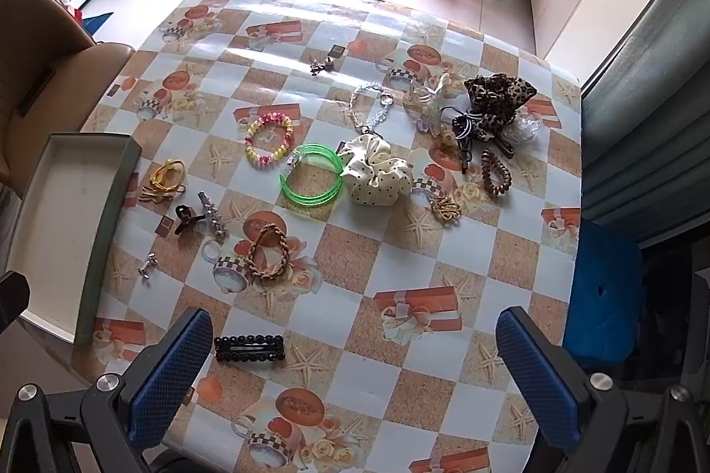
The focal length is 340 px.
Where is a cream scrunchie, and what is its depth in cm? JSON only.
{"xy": [378, 178], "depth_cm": 37.2}
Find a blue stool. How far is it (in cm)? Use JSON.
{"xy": [606, 289], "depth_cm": 50.1}
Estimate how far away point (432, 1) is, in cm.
132.9
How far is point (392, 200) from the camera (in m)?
0.381
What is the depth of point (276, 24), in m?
0.486
